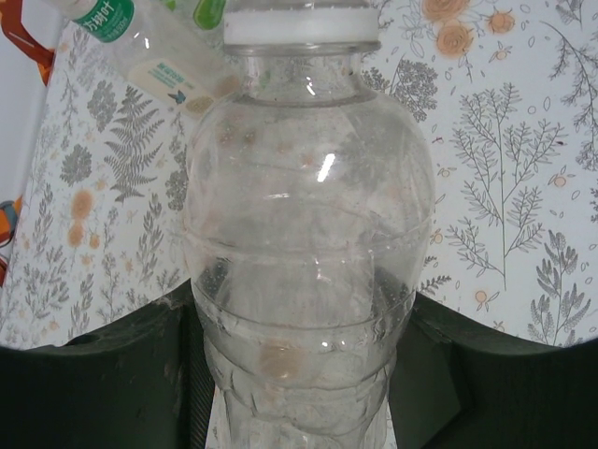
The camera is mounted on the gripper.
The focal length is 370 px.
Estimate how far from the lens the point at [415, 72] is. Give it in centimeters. 33.5 cm
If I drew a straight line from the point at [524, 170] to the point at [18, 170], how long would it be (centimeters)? 67.9 cm
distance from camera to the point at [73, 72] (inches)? 21.0 in
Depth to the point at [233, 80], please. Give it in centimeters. 39.1 cm
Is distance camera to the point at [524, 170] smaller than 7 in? No
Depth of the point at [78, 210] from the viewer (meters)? 0.488 m
